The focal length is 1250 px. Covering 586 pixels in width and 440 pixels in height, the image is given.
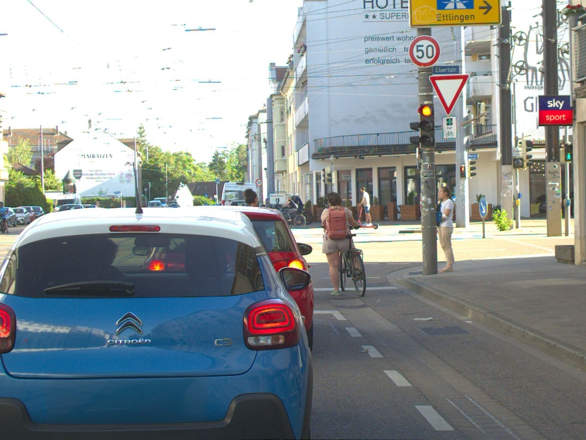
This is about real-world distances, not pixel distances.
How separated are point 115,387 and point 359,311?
12.7 metres

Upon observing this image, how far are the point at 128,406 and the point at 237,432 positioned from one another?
50 cm

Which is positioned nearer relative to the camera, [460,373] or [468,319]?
[460,373]

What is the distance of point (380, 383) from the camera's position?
1062 cm

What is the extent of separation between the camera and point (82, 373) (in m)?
5.56

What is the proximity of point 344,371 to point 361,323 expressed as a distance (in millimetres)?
4606

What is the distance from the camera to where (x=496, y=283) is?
19.6 meters

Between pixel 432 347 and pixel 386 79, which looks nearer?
pixel 432 347

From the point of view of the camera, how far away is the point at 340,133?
2915 inches

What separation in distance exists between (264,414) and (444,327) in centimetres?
971

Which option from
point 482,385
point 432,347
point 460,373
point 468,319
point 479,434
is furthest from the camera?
point 468,319

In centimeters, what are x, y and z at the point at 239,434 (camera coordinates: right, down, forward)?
(-24, 94, 556)

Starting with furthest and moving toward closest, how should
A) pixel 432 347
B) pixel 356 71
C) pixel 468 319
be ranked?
pixel 356 71
pixel 468 319
pixel 432 347

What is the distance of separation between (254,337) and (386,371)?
19.3 ft

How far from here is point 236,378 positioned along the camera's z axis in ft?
18.5

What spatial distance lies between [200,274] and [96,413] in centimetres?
78

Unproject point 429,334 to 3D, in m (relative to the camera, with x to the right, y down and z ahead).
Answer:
(1.57, 1.31, 14.40)

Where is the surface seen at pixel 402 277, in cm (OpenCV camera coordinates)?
(211, 109, 2418)

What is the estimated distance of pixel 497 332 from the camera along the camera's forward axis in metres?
14.4

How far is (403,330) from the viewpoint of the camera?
15.0 meters

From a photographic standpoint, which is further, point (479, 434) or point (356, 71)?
point (356, 71)

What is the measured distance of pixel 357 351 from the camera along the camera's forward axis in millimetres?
12991

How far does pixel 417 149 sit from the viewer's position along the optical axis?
66.2 metres
